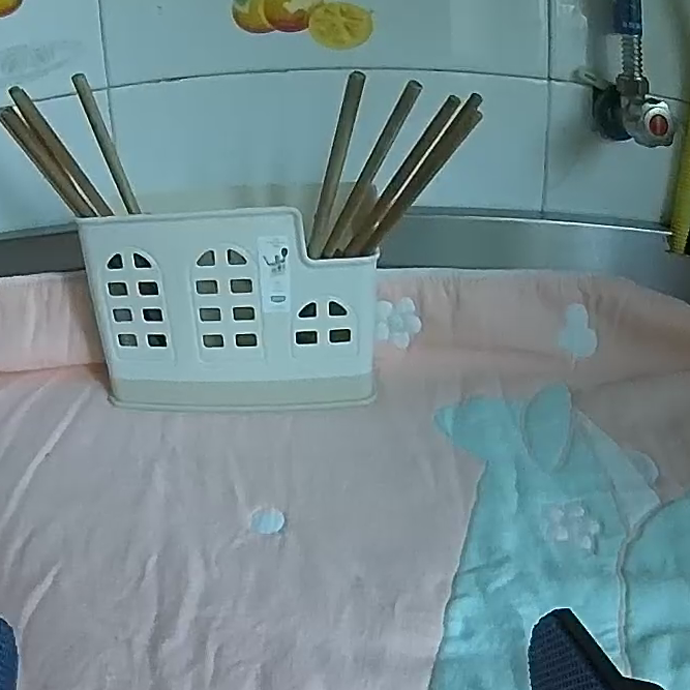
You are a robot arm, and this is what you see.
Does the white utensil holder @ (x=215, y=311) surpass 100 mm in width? yes
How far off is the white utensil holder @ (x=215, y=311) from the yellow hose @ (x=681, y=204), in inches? about 15.0 in
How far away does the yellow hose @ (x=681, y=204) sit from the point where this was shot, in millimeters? about 408 mm
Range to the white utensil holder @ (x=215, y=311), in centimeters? about 40.6 cm
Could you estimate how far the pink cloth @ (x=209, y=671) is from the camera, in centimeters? about 26.7 cm
